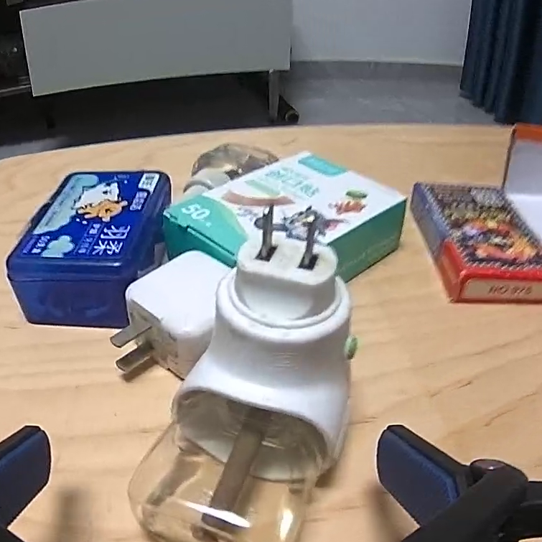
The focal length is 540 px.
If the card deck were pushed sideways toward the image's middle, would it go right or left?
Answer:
left
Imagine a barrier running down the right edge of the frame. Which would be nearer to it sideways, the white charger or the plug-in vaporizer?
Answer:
the plug-in vaporizer
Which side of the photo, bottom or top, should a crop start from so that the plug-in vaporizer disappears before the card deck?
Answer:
bottom
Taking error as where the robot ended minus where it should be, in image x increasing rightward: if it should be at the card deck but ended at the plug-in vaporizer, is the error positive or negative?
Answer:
negative
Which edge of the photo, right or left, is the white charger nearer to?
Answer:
left
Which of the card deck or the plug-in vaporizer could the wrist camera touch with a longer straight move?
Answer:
the card deck
